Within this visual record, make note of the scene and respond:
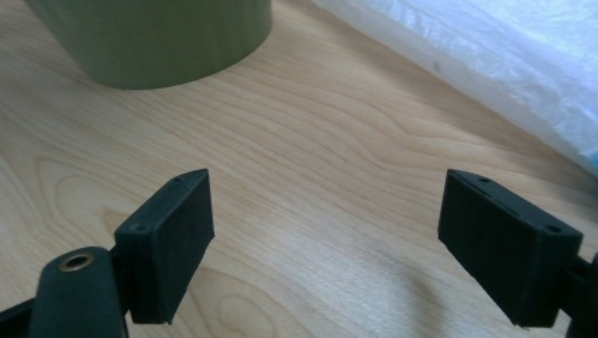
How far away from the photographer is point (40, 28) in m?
0.298

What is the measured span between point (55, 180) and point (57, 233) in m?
0.037

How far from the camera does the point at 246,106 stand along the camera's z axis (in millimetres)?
190

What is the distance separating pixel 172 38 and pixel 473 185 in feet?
0.605

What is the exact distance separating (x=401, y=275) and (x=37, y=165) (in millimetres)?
200

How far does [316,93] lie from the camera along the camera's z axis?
192mm

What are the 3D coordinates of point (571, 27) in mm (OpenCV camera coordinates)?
(192, -99, 214)

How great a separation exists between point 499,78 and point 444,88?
0.034 meters

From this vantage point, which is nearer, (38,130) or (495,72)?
(495,72)

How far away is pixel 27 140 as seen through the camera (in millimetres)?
188

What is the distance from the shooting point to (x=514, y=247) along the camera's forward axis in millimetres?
68

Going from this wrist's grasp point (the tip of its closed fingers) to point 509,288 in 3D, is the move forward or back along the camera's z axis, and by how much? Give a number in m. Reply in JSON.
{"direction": "back", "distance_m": 0.042}

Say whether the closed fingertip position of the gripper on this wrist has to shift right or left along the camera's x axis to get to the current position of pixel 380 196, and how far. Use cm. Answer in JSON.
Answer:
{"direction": "right", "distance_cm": 2.8}

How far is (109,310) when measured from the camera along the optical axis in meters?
0.048

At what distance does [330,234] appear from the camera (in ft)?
0.425

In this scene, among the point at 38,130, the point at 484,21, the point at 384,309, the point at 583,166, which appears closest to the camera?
the point at 384,309

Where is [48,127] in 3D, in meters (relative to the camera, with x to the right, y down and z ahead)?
(-0.160, -0.026, 0.195)

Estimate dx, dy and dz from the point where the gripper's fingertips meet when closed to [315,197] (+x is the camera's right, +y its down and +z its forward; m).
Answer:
(-0.001, 0.007, 0.030)

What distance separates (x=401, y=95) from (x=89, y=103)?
0.206m

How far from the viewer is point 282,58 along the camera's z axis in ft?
0.728

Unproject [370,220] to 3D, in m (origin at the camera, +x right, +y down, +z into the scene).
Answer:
(0.031, 0.022, 0.132)

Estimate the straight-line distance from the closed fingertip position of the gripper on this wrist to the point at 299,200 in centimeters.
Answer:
3.2

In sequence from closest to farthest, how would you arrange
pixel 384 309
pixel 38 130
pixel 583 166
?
pixel 384 309 → pixel 583 166 → pixel 38 130

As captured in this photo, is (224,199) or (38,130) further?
(38,130)

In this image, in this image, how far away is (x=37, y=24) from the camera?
1.003 ft

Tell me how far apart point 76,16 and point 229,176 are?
0.417ft

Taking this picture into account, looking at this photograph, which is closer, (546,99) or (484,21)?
(546,99)
